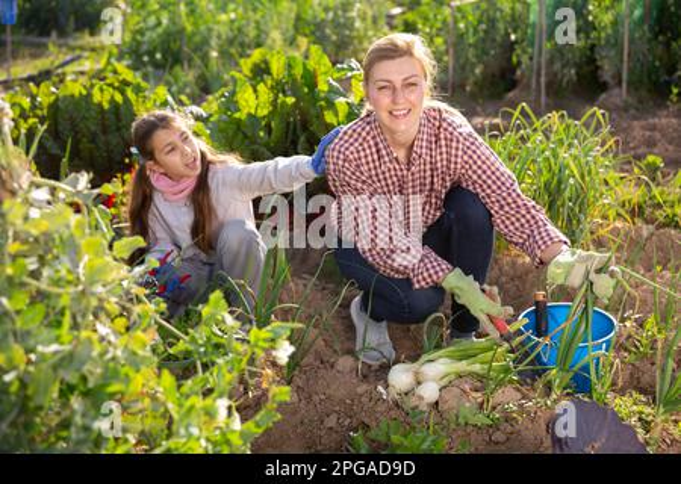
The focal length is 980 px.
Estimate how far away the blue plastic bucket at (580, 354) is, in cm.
274.2
